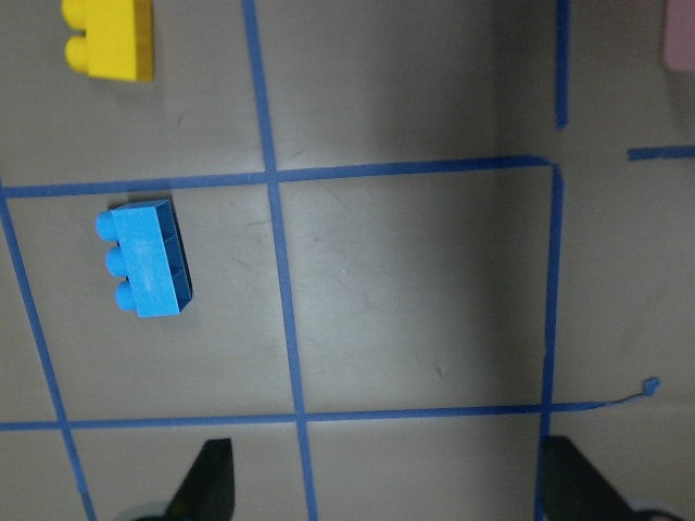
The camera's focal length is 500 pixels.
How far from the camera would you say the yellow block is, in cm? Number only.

37.1

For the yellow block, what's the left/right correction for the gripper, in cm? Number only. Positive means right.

-18.9

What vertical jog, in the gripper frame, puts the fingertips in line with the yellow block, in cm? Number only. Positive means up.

19.1

